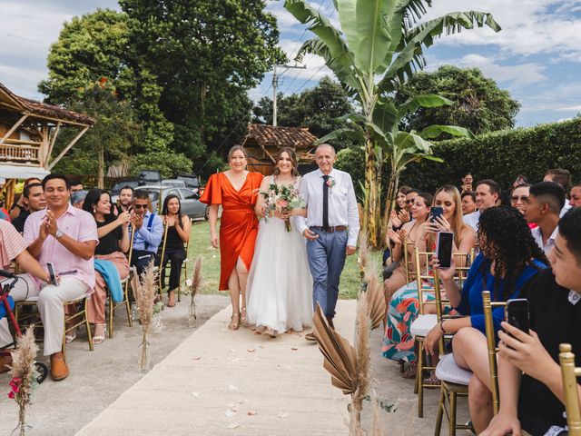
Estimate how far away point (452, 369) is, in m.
2.621
